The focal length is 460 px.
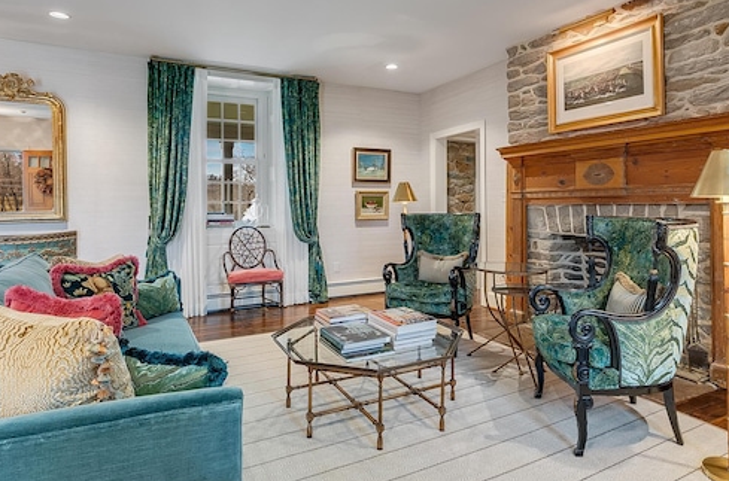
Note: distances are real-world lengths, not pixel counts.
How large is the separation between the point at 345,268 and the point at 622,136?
3664 millimetres

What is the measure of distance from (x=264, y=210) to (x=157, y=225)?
128cm

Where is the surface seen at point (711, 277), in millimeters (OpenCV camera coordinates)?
(2333, 248, 2967)

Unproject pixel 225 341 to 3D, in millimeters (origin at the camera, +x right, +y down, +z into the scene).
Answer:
(-1217, 888, 4153)

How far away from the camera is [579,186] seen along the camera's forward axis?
3849 millimetres

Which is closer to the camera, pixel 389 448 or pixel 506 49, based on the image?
pixel 389 448

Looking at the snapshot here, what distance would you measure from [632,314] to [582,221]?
183 cm

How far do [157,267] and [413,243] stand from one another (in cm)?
271

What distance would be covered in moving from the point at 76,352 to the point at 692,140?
3.60 m

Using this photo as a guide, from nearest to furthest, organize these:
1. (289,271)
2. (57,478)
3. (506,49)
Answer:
(57,478) → (506,49) → (289,271)

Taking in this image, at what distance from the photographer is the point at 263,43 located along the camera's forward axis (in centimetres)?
438

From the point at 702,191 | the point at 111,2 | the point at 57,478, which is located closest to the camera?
the point at 57,478

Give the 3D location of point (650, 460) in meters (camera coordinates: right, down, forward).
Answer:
(1.33, 1.02, 2.11)

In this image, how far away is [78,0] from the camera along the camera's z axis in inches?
137

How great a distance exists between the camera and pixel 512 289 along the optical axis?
3163mm

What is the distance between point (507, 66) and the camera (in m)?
4.70

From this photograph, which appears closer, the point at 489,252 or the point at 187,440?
the point at 187,440

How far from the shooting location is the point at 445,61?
4.90m

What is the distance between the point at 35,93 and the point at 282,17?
2612 mm

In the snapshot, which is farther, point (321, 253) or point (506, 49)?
point (321, 253)

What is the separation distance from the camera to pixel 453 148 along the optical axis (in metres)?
7.16

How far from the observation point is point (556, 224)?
13.6 ft

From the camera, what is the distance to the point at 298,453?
7.47ft
